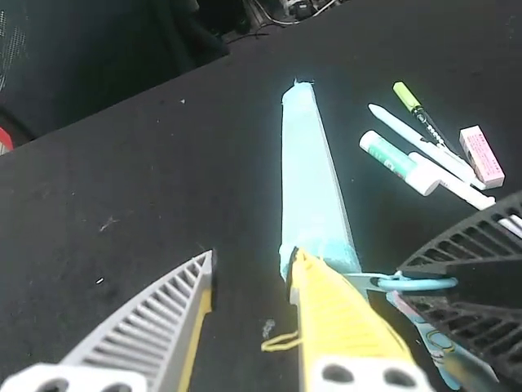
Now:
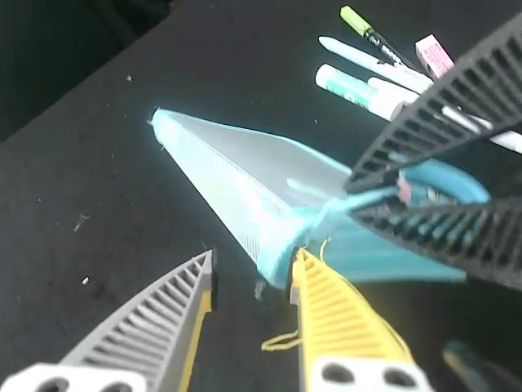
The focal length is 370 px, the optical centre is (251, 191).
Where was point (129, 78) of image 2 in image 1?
[182, 101]
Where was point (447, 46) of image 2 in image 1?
[490, 140]
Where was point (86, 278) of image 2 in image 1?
[101, 279]
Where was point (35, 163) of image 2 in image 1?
[76, 159]
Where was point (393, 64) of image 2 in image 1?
[436, 144]
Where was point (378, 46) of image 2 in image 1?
[424, 124]
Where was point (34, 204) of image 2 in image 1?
[66, 197]
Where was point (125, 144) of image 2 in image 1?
[165, 160]
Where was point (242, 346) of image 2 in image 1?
[241, 382]
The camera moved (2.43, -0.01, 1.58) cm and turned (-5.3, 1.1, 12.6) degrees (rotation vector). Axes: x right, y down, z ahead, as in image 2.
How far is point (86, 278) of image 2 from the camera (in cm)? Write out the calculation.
Same point in image 1: (101, 279)
Lens distortion: small
Without the rotation = (101, 279) rotated by (5.3, -1.1, -12.6) degrees = (115, 275)
Disparity in x = 115 − 86 = 29 px
Pixels from centre = 115 − 251 = -136 px
Depth = (focal length × move right − pixels from centre × move ahead) ÷ disparity = (370 × 2.43 − (-136) × 1.58) ÷ 29 = (899.1 − (-214.88)) ÷ 29 = 1113.98 ÷ 29 = 38.4 cm
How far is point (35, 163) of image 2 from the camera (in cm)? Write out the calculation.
Same point in image 1: (76, 159)
Lens distortion: small
Without the rotation = (76, 159) rotated by (5.3, -1.1, -12.6) degrees = (59, 165)
Disparity in x = 59 − 35 = 24 px
Pixels from centre = 59 − 251 = -192 px
Depth = (focal length × move right − pixels from centre × move ahead) ÷ disparity = (370 × 2.43 − (-192) × 1.58) ÷ 24 = (899.1 − (-303.36)) ÷ 24 = 1202.46 ÷ 24 = 50.1 cm
